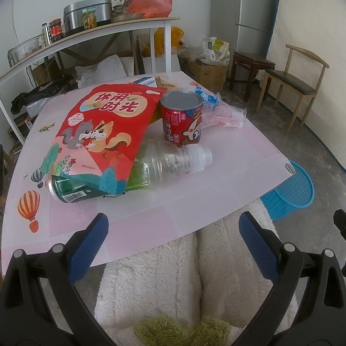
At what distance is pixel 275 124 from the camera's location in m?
1.14

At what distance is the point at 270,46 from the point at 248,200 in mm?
1969

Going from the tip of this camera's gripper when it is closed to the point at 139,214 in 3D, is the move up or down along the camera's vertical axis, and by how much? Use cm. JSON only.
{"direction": "down", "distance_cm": 2.4}

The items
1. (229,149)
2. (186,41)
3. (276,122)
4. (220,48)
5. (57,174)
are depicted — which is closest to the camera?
(57,174)

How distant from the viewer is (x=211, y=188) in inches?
9.27

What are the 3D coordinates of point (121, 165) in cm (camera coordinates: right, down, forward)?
(-5.4, -0.8, 16.6)

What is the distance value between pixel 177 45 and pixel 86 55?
1033 millimetres

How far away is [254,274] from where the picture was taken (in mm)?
172

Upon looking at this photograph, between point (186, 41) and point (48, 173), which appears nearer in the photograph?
point (48, 173)

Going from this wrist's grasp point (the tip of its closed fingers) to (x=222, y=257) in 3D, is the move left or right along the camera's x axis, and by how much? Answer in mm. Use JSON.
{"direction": "right", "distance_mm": 70}

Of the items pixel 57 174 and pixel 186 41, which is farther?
pixel 186 41

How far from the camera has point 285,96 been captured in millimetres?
1255

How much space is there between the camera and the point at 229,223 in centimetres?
22.2

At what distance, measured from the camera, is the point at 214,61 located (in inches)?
49.10

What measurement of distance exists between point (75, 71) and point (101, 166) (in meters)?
1.45

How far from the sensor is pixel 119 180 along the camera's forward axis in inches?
6.44

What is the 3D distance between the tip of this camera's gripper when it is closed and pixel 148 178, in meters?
0.07

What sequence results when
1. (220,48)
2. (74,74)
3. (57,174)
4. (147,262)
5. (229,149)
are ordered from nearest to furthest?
(57,174)
(147,262)
(229,149)
(74,74)
(220,48)

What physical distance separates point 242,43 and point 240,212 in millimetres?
1880

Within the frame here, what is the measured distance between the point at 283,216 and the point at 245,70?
5.302 ft

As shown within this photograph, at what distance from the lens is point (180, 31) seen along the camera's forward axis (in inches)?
50.94

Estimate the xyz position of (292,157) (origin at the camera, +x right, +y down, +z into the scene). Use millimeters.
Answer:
(824, -101, 910)

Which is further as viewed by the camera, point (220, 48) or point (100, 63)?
point (220, 48)

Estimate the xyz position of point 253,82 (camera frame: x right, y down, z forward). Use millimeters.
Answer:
(990, -1098, 1609)

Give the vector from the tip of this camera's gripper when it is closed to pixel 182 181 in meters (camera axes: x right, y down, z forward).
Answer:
(0.014, -0.019, 0.113)

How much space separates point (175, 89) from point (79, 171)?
32.6 centimetres

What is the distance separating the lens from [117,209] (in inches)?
8.48
